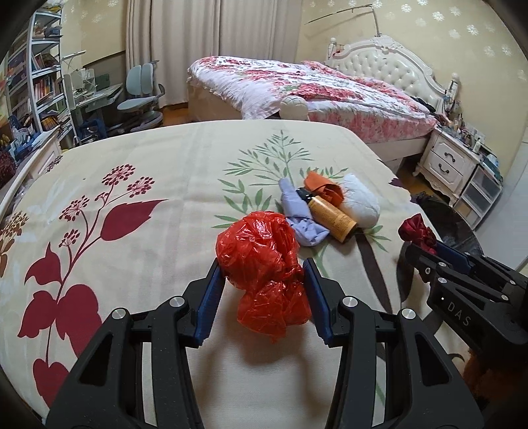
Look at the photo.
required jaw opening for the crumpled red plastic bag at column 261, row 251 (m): 0.04
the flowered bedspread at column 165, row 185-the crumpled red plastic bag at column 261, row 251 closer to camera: crumpled red plastic bag
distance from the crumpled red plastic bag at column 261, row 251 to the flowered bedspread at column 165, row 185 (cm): 18
